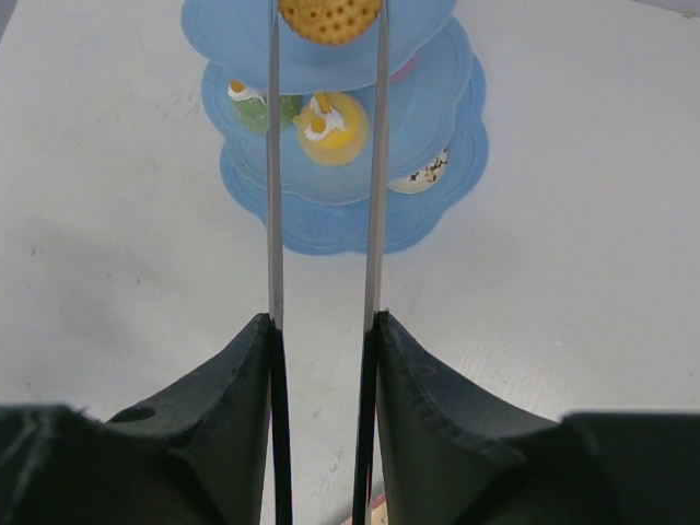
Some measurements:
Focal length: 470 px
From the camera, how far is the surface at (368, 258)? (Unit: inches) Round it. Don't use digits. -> eighteen inches
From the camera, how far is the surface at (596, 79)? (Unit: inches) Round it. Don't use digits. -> eighteen inches
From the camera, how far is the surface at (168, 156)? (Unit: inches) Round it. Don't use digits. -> nineteen inches
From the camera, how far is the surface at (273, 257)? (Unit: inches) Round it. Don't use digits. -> eighteen inches
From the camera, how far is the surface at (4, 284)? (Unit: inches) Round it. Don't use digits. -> twenty inches
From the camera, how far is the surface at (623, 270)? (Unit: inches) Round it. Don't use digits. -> seventeen inches
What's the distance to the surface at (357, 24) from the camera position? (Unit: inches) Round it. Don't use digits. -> eight inches
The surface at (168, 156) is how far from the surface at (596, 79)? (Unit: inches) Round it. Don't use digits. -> seventeen inches
